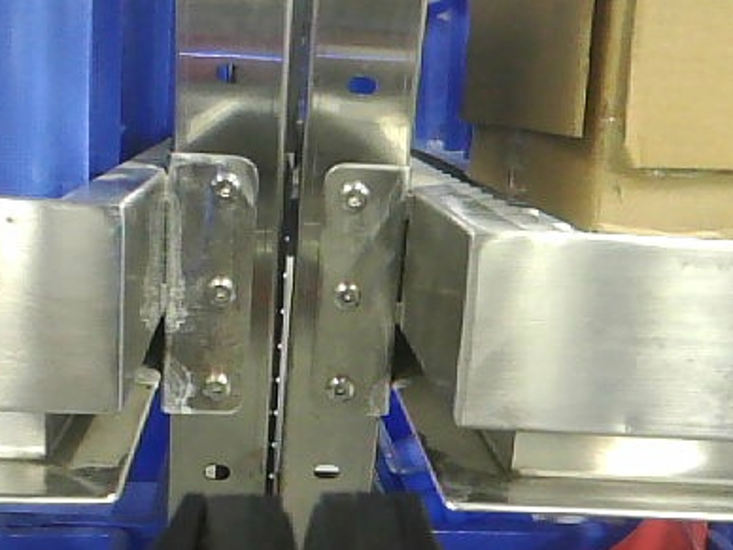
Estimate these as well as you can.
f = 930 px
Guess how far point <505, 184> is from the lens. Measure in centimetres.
52.9
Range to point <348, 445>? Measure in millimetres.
463
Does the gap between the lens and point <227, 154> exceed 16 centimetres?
Yes.
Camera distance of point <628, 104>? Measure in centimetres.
39.2
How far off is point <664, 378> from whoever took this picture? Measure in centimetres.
32.1
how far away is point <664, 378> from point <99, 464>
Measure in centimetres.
20.0
